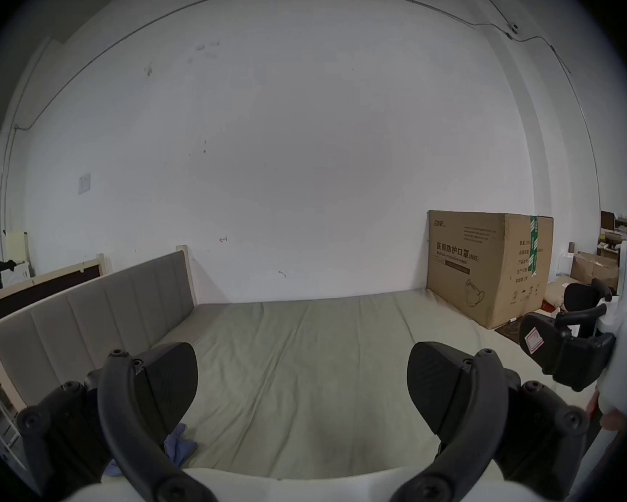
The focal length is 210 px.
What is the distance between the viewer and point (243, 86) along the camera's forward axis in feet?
3.193

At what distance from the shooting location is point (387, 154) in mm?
1101

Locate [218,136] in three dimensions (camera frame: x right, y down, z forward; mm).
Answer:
(-555, -680, 1024)

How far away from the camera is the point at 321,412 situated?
430mm

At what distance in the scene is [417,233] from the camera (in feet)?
3.919

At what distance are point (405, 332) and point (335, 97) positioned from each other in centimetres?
129.6

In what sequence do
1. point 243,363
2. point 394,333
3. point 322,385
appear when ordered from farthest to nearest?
point 394,333
point 243,363
point 322,385

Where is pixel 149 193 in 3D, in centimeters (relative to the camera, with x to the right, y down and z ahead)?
(-105.7, -37.4, 104.1)

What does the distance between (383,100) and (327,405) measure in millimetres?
1517

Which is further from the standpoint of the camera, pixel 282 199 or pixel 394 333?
pixel 282 199

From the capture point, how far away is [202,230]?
1.111 meters

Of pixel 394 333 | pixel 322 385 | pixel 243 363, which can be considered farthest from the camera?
pixel 394 333

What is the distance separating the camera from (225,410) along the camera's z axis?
419 millimetres

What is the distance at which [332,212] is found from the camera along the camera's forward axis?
3.758 ft

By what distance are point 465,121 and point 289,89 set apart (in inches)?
49.31

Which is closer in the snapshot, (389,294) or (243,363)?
(243,363)

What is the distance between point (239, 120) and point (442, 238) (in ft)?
4.470

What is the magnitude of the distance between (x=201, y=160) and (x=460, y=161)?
5.500ft

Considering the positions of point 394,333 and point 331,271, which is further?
point 331,271

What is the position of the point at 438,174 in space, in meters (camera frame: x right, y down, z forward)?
(0.808, -0.489, 1.132)

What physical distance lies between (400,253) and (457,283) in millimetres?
396

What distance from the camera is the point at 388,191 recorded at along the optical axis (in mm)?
1142

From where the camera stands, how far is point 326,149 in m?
1.081
